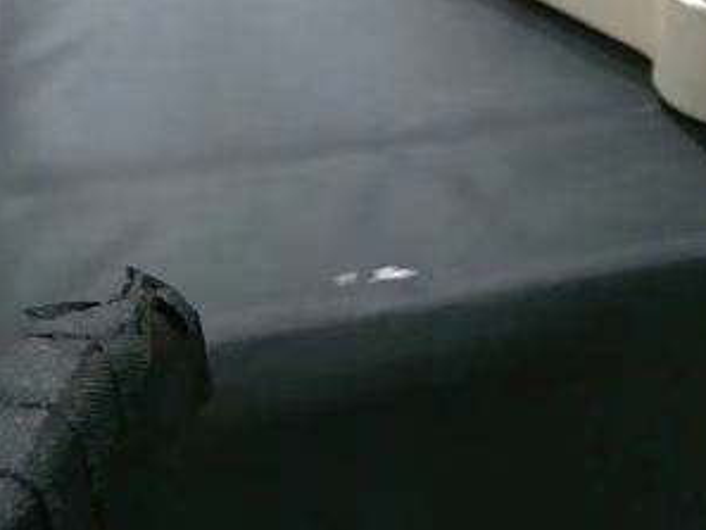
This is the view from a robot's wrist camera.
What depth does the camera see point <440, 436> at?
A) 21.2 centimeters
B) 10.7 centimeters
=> A
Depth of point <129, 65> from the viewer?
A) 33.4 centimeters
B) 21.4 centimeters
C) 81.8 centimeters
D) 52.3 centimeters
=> A
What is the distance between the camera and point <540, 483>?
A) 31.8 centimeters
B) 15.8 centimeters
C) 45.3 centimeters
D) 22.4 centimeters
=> D
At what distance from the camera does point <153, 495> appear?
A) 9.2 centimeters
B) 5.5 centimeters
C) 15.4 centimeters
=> A
